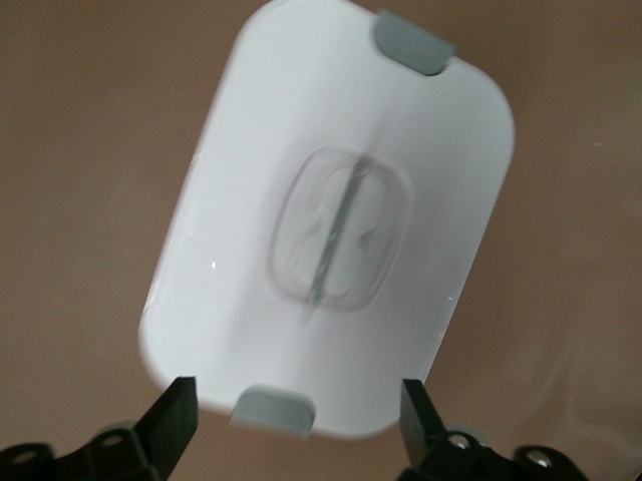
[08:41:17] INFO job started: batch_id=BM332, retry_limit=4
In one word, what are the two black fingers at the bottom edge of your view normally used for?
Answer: Gripping
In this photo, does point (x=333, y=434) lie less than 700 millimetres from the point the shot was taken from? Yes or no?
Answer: yes
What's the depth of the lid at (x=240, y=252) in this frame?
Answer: 293 millimetres
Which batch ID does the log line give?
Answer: BM332
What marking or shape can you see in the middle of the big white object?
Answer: There is a rounded rectangular outline with a grey strip running along its middle.
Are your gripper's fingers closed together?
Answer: No, they're apart.
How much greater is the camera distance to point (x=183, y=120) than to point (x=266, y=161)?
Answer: 123 millimetres
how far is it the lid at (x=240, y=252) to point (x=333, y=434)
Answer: 173 millimetres
